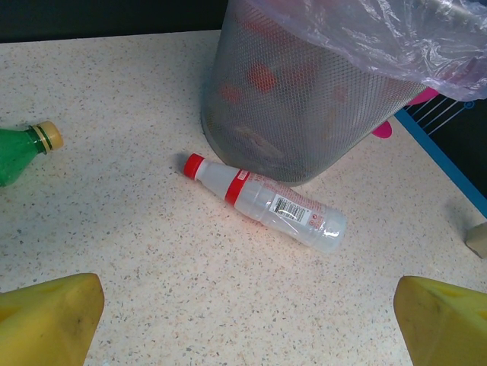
In an unmirrored copy of the camera image, which side of the bottle near column 316, row 225 would the red cap near column 195, row 160 appear on: right or left?
A: left
B: right
-> A
To set a block down between the yellow cap near column 49, row 135 and the red cap near column 195, row 160 in the image, which side of the yellow cap near column 49, row 135 should it go on, right or left?
A: right
B: left
-> A
To make space for a caption beside the bottle near column 316, row 225, away from the yellow cap near column 49, row 135, should the image be padded on the right or left edge?
A: left
B: right
-> B
